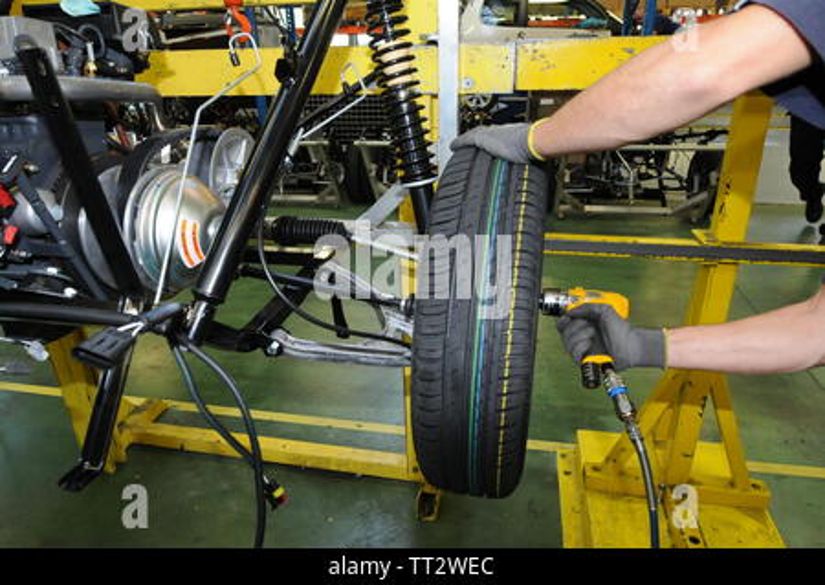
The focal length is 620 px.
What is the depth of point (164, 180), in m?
1.063
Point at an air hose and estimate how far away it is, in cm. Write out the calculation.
Location: (637, 444)
Endpoints: (609, 367), (659, 547)
Size in the image = √((659 − 609)² + (547 − 367)²) = 187 px
Real size ≈ 26.1 cm
Distance from the camera = focal length × real size / size in the image = 620 × 26.1 / 187 = 86.5 cm
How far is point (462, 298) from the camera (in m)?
0.885
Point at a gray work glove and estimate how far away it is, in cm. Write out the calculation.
Location: (611, 338)
Endpoints: (558, 321), (664, 354)
Size in the image = √((664 − 558)² + (354 − 321)²) = 111 px
Real size ≈ 18.4 cm
Distance from the camera = focal length × real size / size in the image = 620 × 18.4 / 111 = 102.8 cm
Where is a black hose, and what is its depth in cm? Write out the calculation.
Location: (250, 433)
Endpoints: (184, 336), (263, 545)
Size in the image = √((263 − 184)² + (545 − 336)²) = 223 px
Real size ≈ 31.7 cm
Distance from the camera = focal length × real size / size in the image = 620 × 31.7 / 223 = 88.1 cm
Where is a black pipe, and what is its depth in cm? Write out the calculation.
Location: (77, 162)
Endpoints: (22, 35), (136, 298)
Size in the image = √((136 − 22)² + (298 − 35)²) = 287 px
Real size ≈ 41.2 cm
Distance from the camera = focal length × real size / size in the image = 620 × 41.2 / 287 = 89.0 cm
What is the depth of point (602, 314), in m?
1.022
